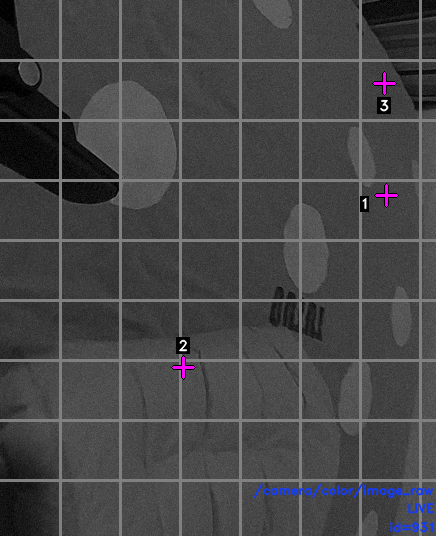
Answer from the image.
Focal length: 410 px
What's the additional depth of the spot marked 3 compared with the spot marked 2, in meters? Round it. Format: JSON {"answer_m": 0.57}
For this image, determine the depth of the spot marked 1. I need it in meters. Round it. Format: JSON {"answer_m": 0.71}
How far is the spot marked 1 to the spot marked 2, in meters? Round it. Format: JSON {"answer_m": 0.60}
